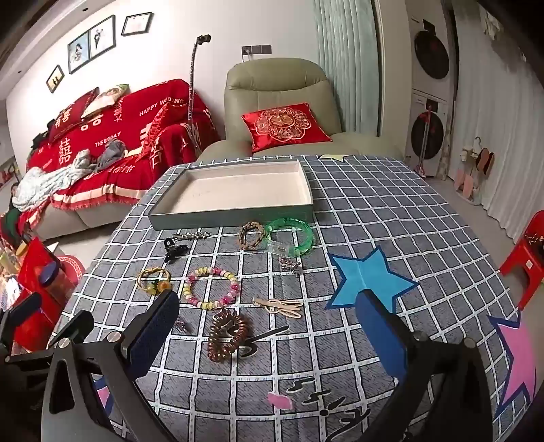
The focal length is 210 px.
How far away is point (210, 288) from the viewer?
25.0 cm

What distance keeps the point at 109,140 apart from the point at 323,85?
173.8 centimetres

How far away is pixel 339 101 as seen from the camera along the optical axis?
1238 mm

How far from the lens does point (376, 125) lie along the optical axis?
1.085 metres

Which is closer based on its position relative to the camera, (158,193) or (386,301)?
(386,301)

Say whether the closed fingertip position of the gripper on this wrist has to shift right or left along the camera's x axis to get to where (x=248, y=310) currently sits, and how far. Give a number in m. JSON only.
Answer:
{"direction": "left", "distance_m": 0.021}

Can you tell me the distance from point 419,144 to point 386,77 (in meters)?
0.747

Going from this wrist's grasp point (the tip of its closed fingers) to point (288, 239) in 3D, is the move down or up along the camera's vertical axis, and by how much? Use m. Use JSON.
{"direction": "up", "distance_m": 0.026}

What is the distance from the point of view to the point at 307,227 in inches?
12.39

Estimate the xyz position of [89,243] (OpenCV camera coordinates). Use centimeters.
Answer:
(-141.6, 9.1, 123.1)

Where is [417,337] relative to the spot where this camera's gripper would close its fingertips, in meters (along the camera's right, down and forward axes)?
(0.058, 0.005, -0.071)

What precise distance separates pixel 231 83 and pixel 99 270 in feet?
4.539

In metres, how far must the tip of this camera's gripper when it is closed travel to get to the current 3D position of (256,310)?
0.108

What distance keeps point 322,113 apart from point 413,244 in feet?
4.077

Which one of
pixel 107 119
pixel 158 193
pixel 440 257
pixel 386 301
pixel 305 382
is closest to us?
pixel 305 382

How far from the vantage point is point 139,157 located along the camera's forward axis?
3.463ft

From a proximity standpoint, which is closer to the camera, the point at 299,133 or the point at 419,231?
the point at 419,231

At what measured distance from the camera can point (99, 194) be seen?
0.976 metres

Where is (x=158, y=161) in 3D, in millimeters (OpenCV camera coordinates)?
(-551, -360, 923)

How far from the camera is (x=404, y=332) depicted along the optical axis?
2.46 inches

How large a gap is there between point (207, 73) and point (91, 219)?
148.8 cm

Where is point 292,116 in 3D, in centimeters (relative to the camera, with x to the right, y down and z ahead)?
(14.7, -65.3, 104.2)

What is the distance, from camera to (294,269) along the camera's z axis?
0.264m

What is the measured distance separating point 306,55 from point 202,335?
209.2 centimetres

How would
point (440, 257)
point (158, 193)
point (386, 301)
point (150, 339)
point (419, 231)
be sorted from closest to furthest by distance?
1. point (150, 339)
2. point (386, 301)
3. point (440, 257)
4. point (419, 231)
5. point (158, 193)

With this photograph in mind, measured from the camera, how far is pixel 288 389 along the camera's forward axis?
151 millimetres
